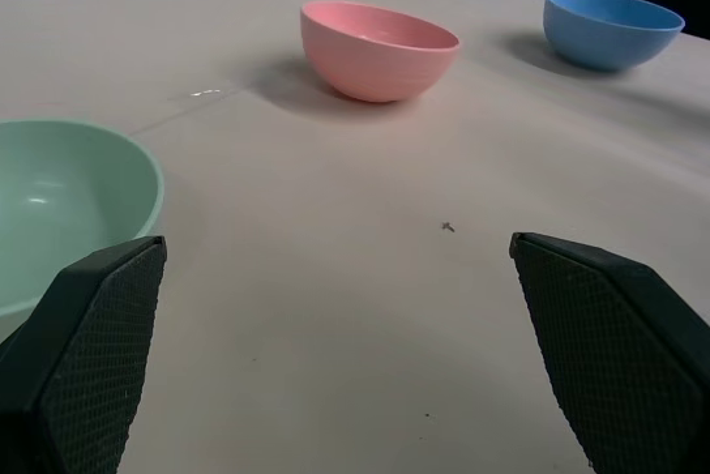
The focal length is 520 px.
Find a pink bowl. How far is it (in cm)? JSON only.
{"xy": [380, 55], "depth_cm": 36.1}
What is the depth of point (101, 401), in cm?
6.9
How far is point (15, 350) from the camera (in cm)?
6.2
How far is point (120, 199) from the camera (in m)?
0.25
